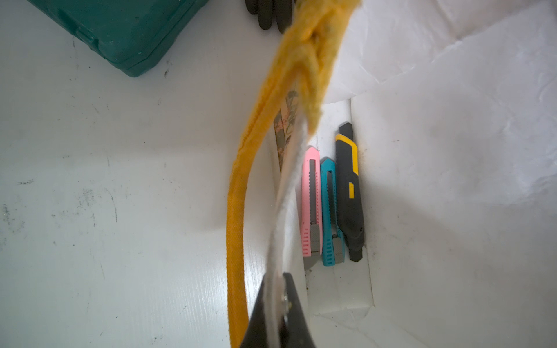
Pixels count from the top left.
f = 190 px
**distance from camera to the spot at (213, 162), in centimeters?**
Looks like 25.0 centimeters.

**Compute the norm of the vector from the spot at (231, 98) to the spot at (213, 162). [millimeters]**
I'd say 83 millimeters.

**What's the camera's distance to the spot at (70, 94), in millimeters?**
Its depth is about 215 millimeters.

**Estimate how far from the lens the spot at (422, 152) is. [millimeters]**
200 millimeters or so.

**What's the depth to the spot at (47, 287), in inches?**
Looks like 8.1 inches.

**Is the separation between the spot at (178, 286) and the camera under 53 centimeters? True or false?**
True

